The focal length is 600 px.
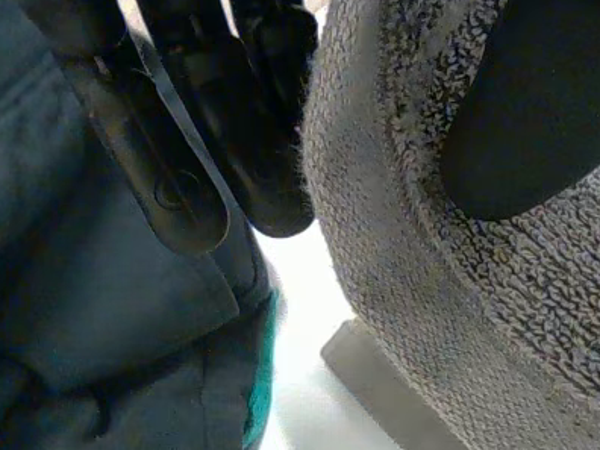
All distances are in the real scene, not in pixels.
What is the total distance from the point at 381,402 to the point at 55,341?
0.357 feet

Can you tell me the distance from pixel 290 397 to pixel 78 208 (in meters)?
0.104

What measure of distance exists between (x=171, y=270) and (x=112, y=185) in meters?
0.034

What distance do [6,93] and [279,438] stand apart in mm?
143

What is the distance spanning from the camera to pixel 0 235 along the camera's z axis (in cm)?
16.9

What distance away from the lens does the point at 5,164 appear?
0.559 feet

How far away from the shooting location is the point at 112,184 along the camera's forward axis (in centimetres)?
20.0

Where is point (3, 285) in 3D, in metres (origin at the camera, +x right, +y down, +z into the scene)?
(-0.082, 0.017, 0.172)

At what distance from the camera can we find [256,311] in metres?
0.259

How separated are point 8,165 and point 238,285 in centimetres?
9.0

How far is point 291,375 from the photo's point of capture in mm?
239

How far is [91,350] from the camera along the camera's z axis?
0.190 metres

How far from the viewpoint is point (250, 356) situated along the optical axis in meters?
0.242

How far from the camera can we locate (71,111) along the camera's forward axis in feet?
0.616

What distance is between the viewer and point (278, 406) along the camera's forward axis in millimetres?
229

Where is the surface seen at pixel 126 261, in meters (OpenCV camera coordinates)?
(-0.056, 0.012, 0.198)

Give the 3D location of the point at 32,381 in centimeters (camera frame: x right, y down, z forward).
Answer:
(-7.9, 4.6, 18.1)

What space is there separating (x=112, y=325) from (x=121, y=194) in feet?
0.140
